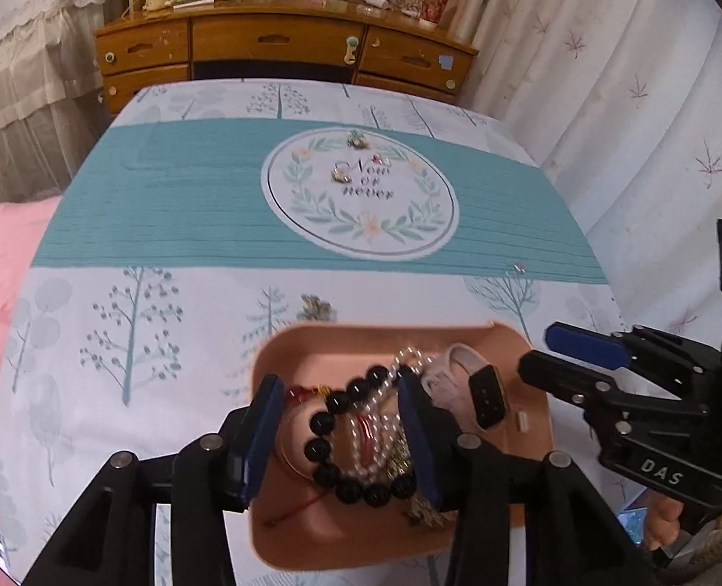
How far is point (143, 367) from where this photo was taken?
0.171 metres

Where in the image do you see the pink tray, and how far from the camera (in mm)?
(515,344), 198 mm

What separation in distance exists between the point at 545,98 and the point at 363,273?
0.677 m

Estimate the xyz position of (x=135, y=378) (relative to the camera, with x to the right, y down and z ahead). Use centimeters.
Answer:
(-14.9, 5.7, 16.5)

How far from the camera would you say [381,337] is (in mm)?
191

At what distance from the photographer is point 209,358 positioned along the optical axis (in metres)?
0.188

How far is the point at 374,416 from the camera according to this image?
0.182 meters

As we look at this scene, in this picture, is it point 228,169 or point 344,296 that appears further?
point 228,169

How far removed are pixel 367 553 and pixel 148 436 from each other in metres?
0.148

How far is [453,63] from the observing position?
0.763m

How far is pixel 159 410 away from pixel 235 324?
3.11 inches

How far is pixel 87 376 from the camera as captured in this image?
15.3cm

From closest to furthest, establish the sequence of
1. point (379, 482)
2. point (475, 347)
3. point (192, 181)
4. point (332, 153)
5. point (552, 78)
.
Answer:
point (379, 482) → point (475, 347) → point (192, 181) → point (332, 153) → point (552, 78)

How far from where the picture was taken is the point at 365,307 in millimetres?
235

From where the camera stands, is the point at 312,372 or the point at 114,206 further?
the point at 114,206

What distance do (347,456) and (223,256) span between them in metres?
0.170

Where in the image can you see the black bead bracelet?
(350,434)

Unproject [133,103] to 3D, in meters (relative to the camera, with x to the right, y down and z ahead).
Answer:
(-0.343, -0.295, 0.324)

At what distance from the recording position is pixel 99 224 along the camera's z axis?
0.214m
